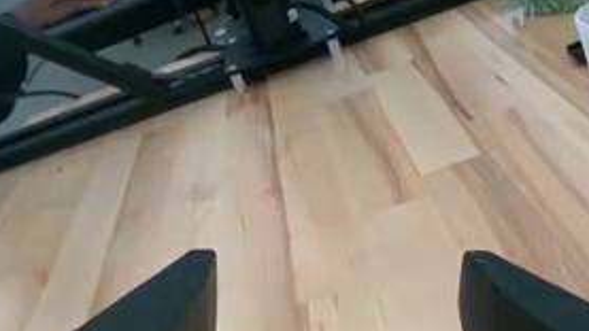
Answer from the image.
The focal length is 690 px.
Along the camera's viewing axis, the spot at pixel (547,149) is 43 centimeters out.
In camera coordinates, the spot at pixel (111,22) has a depth of 108 centimeters.
From the lens, the spot at pixel (149,325) is about 8 centimeters away.
From the look of it, the spot at pixel (585,198) is 37 centimeters from the camera.
The distance from the spot at pixel (147,145) to the spot at pixel (585,198) is 42 centimeters.
Relative to the camera, the spot at pixel (147,145) sits at a depth of 67 centimeters.
The estimated depth of the spot at pixel (52,43) from the camera is 70 centimeters.
